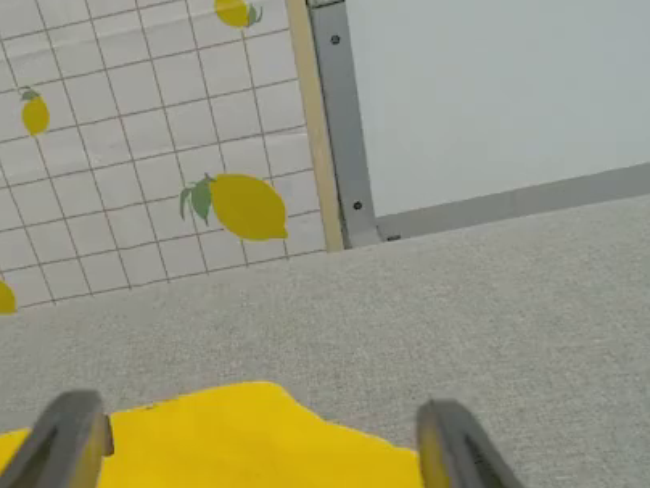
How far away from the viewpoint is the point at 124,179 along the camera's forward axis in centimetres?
88.3

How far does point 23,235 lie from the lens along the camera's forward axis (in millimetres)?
901

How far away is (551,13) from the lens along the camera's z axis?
1.03 metres

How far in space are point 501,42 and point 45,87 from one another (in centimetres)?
55.1

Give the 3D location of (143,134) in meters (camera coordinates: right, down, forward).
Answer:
(-0.195, -0.117, 0.865)

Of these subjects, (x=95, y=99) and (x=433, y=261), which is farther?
(x=95, y=99)

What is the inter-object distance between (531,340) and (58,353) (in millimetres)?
206

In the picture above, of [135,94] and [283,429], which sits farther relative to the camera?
[135,94]

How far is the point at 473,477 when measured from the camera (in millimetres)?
89

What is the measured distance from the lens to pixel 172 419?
0.22 meters

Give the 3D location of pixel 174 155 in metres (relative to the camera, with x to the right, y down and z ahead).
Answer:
(-0.164, -0.095, 0.877)

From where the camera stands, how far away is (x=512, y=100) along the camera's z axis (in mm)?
1074

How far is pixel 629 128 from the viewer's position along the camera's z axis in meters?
1.10

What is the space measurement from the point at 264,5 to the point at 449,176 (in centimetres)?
39.1

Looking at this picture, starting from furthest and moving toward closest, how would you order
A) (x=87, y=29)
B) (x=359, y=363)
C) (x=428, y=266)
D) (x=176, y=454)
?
(x=87, y=29) > (x=428, y=266) > (x=359, y=363) > (x=176, y=454)

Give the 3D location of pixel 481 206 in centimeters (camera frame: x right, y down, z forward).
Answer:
(21.1, -4.6, 112.4)

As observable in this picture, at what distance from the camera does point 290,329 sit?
0.34m

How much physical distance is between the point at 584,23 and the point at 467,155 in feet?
0.67

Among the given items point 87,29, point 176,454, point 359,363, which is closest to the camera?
point 176,454

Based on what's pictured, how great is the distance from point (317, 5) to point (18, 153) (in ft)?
1.26

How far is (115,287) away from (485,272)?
0.65 meters

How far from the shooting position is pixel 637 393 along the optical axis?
26.9cm

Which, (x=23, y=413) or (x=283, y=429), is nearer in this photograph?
(x=283, y=429)
